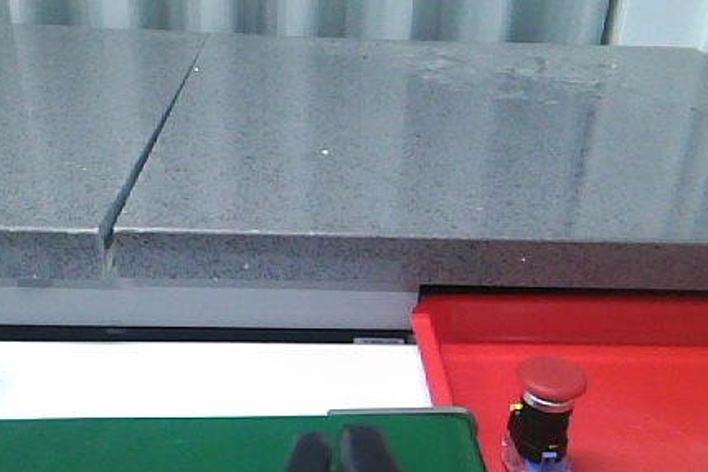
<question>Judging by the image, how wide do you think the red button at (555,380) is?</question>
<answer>1.4 inches</answer>
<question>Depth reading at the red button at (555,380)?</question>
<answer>17.8 inches</answer>
